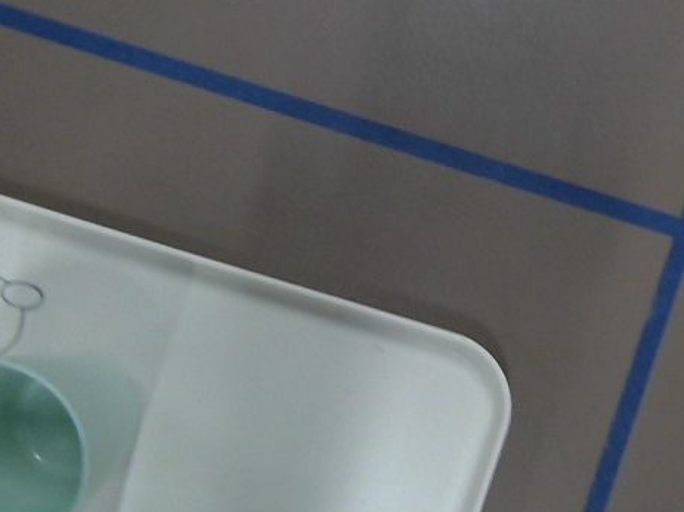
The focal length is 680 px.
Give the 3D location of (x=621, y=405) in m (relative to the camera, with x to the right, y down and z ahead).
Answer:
(0.130, 0.070, 0.311)

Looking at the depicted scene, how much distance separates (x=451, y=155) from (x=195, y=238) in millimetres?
125

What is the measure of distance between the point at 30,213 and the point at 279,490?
0.17 meters

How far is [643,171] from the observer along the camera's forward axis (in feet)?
1.03

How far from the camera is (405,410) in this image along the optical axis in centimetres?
31.2

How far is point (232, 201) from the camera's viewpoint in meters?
0.32

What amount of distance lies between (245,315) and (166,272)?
0.04 metres

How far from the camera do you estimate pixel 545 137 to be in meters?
0.32

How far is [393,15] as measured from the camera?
318 millimetres

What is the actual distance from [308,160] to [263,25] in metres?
0.07

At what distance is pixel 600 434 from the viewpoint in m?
0.31

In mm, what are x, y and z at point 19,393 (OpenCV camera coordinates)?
(-141, 60, 308)

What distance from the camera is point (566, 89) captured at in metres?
0.32

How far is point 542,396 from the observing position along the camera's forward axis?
1.026ft

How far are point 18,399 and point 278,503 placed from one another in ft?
0.41

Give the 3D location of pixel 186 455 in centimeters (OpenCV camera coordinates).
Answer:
(-7.0, 9.1, 31.4)

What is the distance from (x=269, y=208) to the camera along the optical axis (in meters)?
0.32

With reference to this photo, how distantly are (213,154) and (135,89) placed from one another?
47 millimetres
